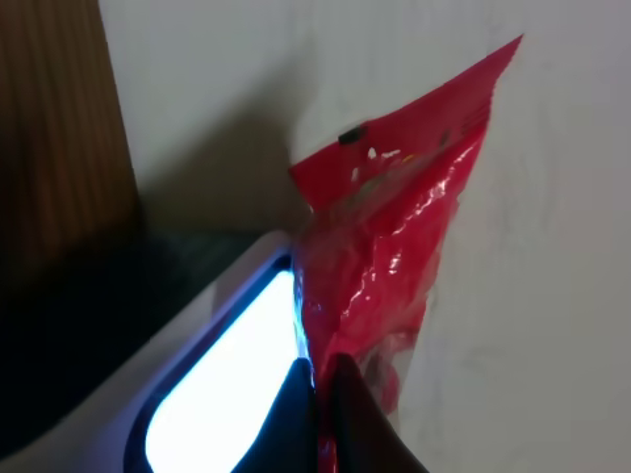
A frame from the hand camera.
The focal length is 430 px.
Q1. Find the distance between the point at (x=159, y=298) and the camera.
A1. Roughly 126 mm.

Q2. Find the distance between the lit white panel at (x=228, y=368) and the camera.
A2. Roughly 118 mm.

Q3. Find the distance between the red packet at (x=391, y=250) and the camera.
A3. Roughly 93 mm.

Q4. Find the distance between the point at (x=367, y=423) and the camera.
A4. Roughly 63 mm.

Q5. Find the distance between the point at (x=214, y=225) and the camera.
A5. Roughly 196 mm.

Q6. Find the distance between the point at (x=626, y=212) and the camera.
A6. Roughly 157 mm.

